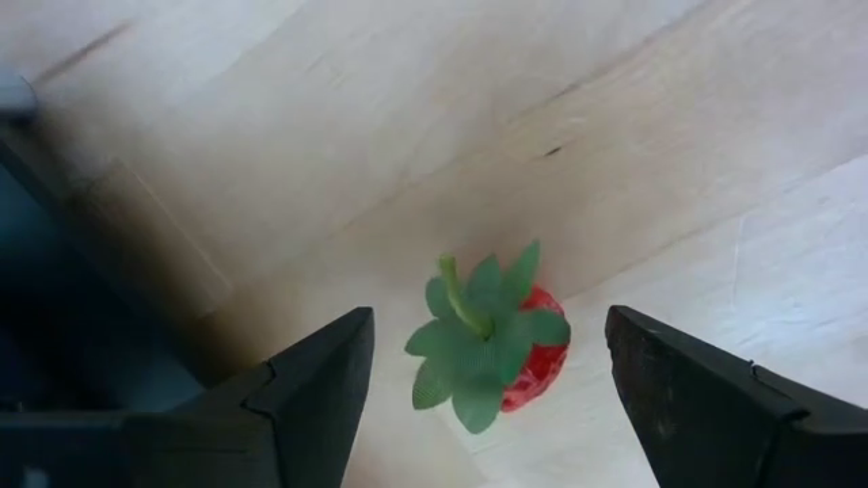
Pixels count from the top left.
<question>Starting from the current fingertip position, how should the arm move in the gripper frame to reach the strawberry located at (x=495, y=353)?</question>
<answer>0.3 cm to the right, 0.1 cm down, 1.0 cm back</answer>
